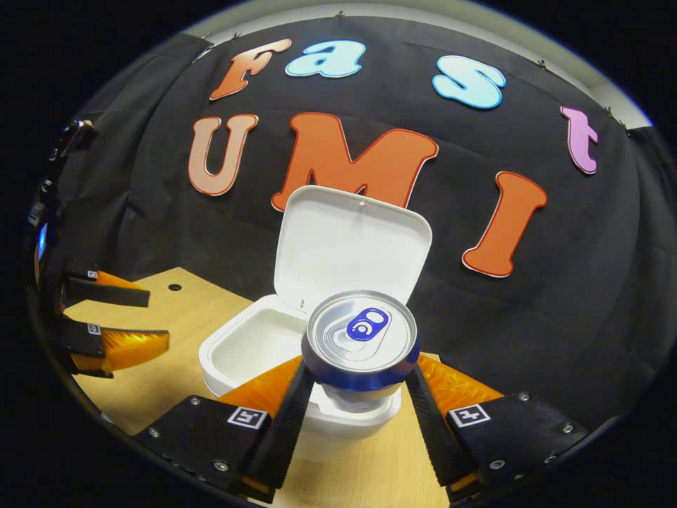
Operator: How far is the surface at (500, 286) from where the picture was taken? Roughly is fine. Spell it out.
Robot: Forty-eight centimetres
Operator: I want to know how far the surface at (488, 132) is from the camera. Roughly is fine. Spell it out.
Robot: Thirty-five centimetres
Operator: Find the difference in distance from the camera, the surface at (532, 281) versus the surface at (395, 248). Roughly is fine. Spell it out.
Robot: Seventeen centimetres
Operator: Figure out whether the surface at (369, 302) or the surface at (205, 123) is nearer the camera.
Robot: The surface at (369, 302)
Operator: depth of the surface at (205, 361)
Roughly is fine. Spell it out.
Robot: Seventeen centimetres
